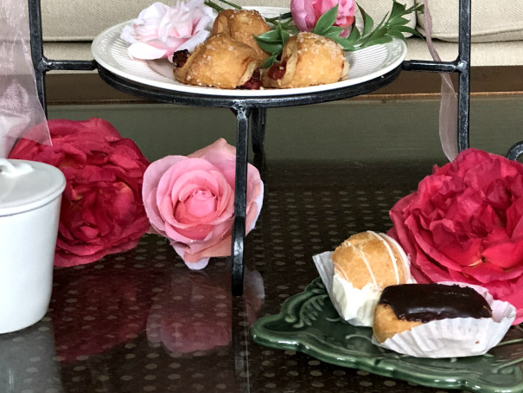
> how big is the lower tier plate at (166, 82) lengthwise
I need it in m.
about 0.232 m
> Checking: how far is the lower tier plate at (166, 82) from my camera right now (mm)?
about 1212 mm
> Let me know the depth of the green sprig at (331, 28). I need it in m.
about 1.262 m
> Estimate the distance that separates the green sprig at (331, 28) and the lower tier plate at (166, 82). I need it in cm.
about 13.9 cm
